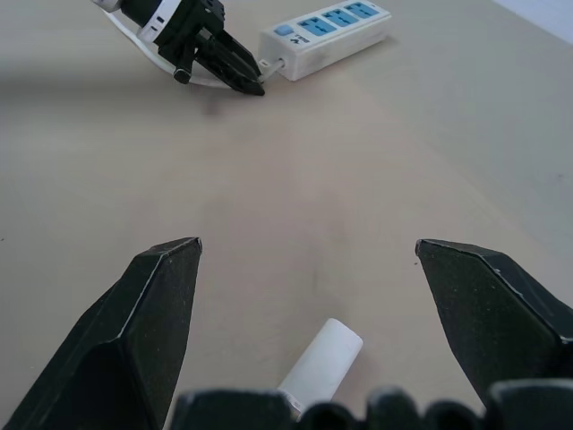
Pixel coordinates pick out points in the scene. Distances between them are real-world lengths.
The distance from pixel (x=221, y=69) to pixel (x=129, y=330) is 12.3in.
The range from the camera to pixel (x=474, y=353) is 2.9in.
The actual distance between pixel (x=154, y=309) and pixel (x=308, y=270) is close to 7.1in.
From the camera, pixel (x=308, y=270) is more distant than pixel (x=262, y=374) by 1.7in.
